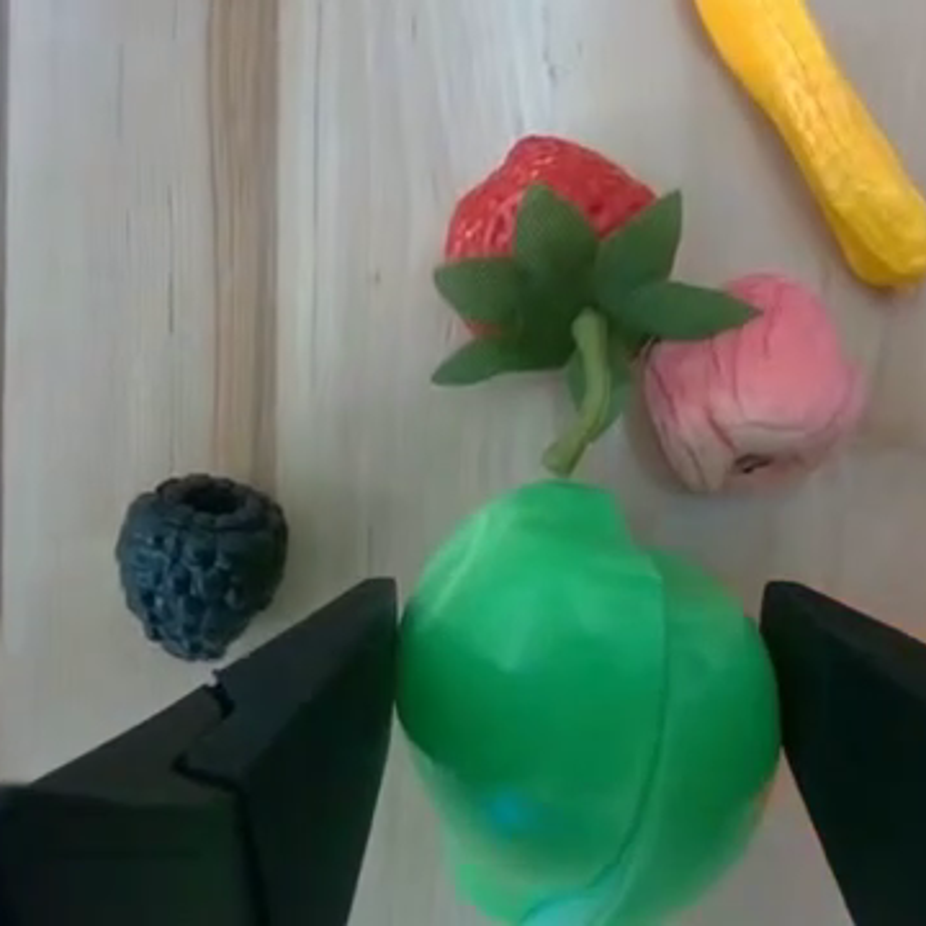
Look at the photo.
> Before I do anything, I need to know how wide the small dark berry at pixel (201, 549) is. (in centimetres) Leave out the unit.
2.2
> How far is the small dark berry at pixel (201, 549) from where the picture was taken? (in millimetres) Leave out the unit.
110
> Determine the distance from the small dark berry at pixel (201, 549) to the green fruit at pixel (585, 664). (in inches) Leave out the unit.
2.2
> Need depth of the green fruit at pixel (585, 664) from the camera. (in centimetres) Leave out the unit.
8.3
